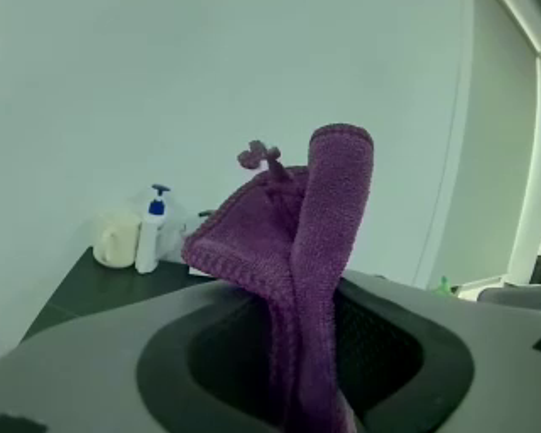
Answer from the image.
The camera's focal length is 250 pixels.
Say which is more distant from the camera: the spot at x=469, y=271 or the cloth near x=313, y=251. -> Looks like the spot at x=469, y=271.
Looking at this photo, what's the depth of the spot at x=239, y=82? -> That's 52.9 cm.
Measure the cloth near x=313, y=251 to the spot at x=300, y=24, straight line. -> About 65.5 cm.
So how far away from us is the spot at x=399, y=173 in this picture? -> It's about 76.9 cm away.
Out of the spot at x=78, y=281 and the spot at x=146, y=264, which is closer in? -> The nearer one is the spot at x=78, y=281.
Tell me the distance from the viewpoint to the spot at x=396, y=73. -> Roughly 65.5 cm from the viewpoint.
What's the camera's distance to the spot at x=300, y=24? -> I'd say 52.1 cm.
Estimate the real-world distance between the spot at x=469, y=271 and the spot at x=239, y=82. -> I'd say 178.9 cm.
